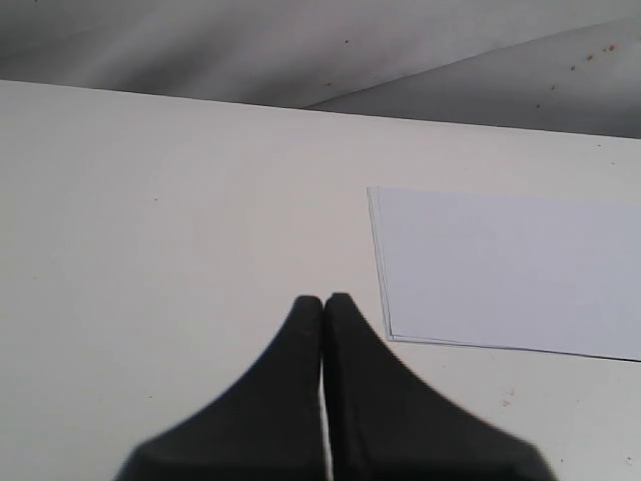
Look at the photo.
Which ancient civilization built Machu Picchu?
The Inca
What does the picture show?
A dark gripper reaches over a pale, slightly marked surface with flat white sheets lying on its right side and a grey backdrop behind.
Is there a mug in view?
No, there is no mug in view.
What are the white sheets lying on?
The white sheets are on the pale flat surface.
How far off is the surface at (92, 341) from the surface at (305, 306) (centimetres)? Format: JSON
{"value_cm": 26.5}
